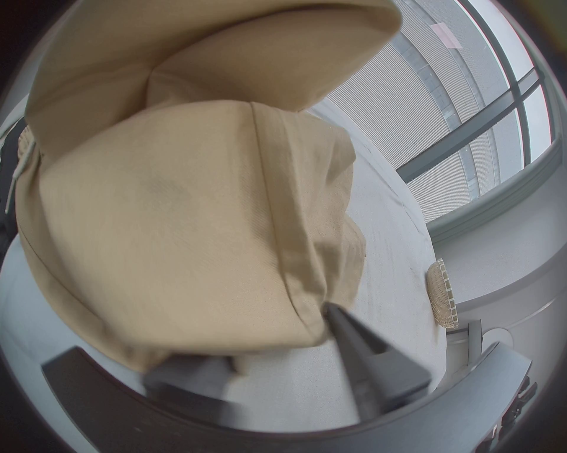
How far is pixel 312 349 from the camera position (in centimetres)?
11.9

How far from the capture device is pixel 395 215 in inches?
16.25

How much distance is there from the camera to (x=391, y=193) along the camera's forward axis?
1.589 ft

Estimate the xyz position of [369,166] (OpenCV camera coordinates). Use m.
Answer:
(0.295, -0.205, 0.457)

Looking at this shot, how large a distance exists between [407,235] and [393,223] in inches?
4.83

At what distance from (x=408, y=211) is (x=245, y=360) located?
818mm

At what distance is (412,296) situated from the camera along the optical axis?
0.287 m

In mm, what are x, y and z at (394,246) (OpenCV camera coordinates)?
(268, 47, 316)

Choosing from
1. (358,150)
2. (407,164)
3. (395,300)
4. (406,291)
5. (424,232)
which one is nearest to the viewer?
(395,300)

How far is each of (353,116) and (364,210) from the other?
1.080m

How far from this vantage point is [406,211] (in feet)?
1.862

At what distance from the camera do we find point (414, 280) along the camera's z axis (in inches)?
12.80

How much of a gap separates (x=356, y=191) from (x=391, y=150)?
1207 mm

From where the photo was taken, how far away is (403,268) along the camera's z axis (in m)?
0.306

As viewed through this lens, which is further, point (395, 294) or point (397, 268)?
point (397, 268)

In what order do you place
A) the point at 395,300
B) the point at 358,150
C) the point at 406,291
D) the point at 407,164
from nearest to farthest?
1. the point at 395,300
2. the point at 406,291
3. the point at 358,150
4. the point at 407,164

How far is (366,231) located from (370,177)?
0.779ft

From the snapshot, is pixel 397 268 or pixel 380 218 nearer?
pixel 397 268

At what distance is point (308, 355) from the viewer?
0.112m

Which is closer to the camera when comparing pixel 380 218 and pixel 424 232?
pixel 380 218

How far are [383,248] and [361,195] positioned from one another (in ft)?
0.401

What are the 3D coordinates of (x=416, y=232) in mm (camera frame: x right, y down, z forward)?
(609, 25, 561)

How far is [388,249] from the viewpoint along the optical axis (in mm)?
289
